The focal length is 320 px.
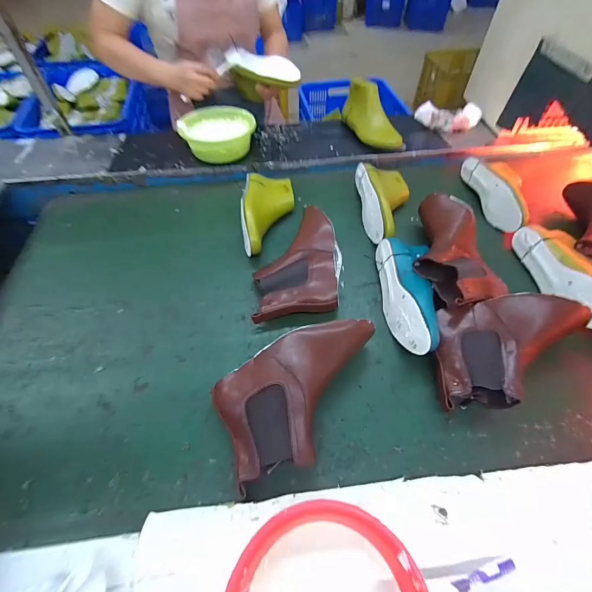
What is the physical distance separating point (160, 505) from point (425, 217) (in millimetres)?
702

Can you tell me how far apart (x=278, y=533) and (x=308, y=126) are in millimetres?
979

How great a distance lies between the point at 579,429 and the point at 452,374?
0.203 meters

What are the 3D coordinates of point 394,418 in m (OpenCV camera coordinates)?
(0.152, 0.189, 0.494)

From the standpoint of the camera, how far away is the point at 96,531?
1.354 ft

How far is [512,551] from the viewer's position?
14.71 inches

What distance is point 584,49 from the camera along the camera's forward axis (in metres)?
0.655

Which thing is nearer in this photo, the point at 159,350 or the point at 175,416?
the point at 175,416

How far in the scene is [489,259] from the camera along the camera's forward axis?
739mm

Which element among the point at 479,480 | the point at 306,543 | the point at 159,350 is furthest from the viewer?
the point at 159,350

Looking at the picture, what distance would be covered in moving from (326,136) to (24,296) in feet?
2.686

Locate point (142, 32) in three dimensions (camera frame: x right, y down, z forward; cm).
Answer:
(-41.1, -70.7, 86.5)

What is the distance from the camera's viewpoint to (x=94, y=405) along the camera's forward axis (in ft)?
1.668

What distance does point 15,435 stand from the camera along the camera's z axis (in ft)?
1.604

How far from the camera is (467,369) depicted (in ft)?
1.576

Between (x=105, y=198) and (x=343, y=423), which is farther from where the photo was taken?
(x=105, y=198)

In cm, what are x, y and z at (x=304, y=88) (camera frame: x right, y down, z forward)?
(4.1, -95.1, 147.6)

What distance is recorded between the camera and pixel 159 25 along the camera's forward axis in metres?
0.819

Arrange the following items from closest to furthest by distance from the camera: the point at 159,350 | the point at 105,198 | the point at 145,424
the point at 145,424 < the point at 159,350 < the point at 105,198

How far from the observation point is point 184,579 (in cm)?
36.1

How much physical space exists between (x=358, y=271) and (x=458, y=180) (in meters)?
0.441

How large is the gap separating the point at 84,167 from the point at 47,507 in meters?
0.762
